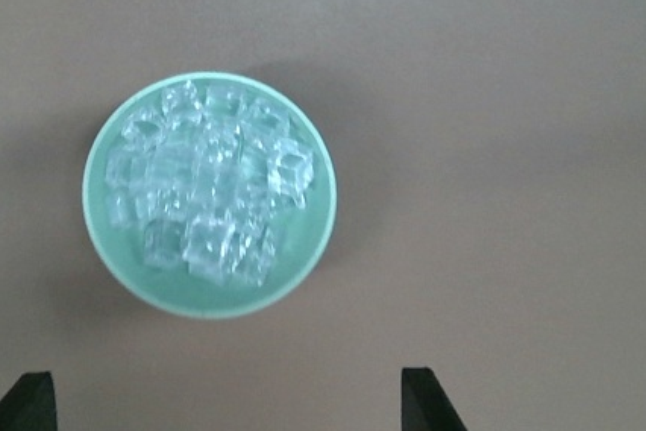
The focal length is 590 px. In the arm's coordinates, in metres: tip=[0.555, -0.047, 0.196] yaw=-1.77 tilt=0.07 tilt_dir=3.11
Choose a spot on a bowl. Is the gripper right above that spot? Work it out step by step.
Bowl: pixel (175, 292)
Going straight down, the gripper lands at: (241, 213)
Gap right in the picture ≈ -0.038 m
Gap up in the picture ≈ -0.042 m
Picture right, in the arm's axes = (cos(yaw), sin(yaw)) = (cos(-1.77), sin(-1.77)) = (-0.198, -0.980)
Picture up, in the arm's axes = (-sin(yaw), cos(yaw)) = (0.980, -0.198)
Move = gap right * picture right + gap up * picture up = -0.038 * (-0.198, -0.980) + (-0.042) * (0.980, -0.198) = (-0.034, 0.046) m
Goal = tip + move = (0.555, -0.047) + (-0.034, 0.046) = (0.521, -0.001) m
Length of the move = sqrt((-0.034)^2 + 0.046^2) = 0.057 m
Lined up (within 0.02 m)? 0.057 >= 0.02, so no
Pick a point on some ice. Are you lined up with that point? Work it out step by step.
Ice: pixel (161, 235)
Going straight down, the gripper lands at: (241, 213)
Gap right in the picture ≈ -0.046 m
Gap up in the picture ≈ -0.010 m
Picture right, in the arm's axes = (cos(yaw), sin(yaw)) = (cos(-1.77), sin(-1.77)) = (-0.198, -0.980)
Picture up, in the arm's axes = (-sin(yaw), cos(yaw)) = (0.980, -0.198)
Move = gap right * picture right + gap up * picture up = -0.046 * (-0.198, -0.980) + (-0.010) * (0.980, -0.198) = (-0.001, 0.047) m
Goal = tip + move = (0.555, -0.047) + (-0.001, 0.047) = (0.554, 0.000) m
Length of the move = sqrt((-0.001)^2 + 0.047^2) = 0.047 m
Lined up (within 0.02 m)? 0.047 >= 0.02, so no
